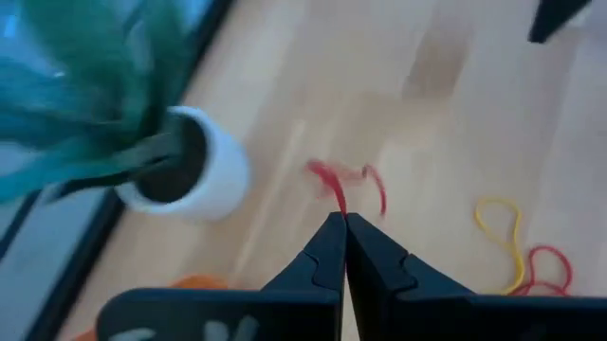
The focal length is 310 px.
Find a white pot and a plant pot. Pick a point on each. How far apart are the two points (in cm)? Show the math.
White pot: at (213, 198), depth ≈ 27.1 cm
Plant pot: at (196, 190), depth ≈ 24.7 cm
Difference in the image plane ≈ 1.0 cm
Depth difference = 27.1 - 24.7 = 2.4 cm
Straight-line distance = √(difference in the image plane² + depth difference²) = √(1.0² + 2.4²) = 2.6 cm
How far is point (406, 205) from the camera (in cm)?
28.2
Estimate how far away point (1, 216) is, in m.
0.38
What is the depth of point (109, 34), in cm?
18.1
